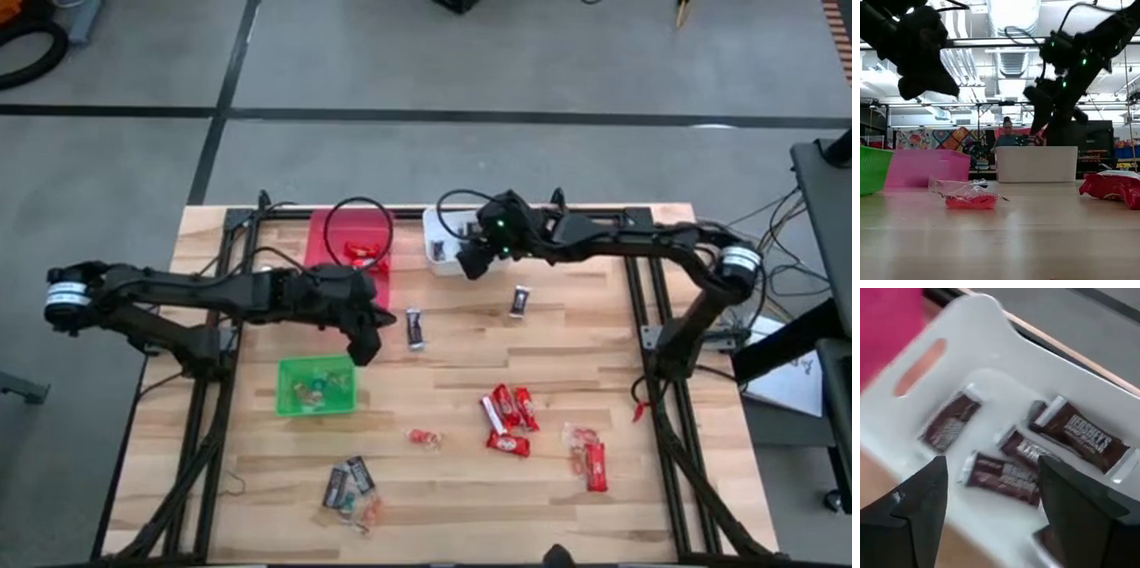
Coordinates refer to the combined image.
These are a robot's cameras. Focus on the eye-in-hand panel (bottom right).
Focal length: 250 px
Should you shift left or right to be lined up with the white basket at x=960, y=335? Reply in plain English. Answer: My answer: left.
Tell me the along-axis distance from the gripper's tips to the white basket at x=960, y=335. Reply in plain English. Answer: 11.6 centimeters ahead.
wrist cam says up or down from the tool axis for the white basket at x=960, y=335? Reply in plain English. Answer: Move the hand up.
